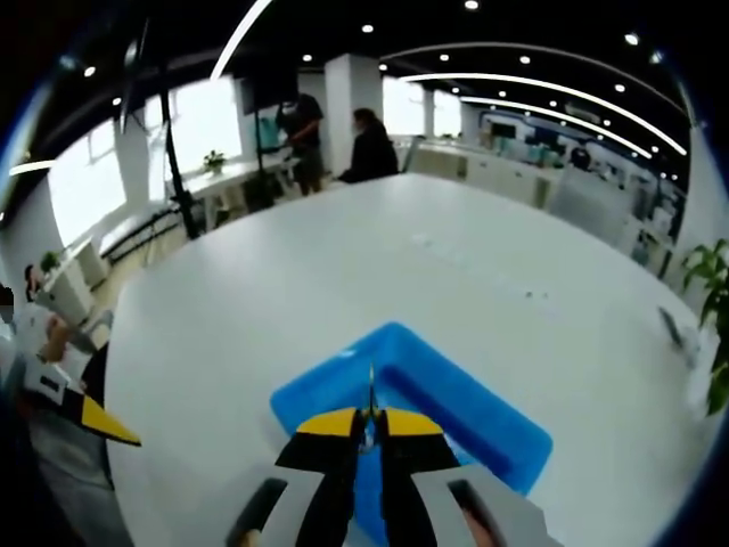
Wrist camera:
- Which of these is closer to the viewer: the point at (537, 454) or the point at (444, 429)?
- The point at (537, 454).
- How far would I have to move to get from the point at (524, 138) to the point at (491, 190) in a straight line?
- Around 276.6 centimeters.
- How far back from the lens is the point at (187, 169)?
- Around 241.6 centimeters.
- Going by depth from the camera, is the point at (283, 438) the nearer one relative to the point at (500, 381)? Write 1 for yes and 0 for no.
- 1
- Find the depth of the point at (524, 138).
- Around 315.2 centimeters.
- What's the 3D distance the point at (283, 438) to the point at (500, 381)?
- Around 21.1 centimeters.
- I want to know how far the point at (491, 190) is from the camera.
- Around 202.3 centimeters.
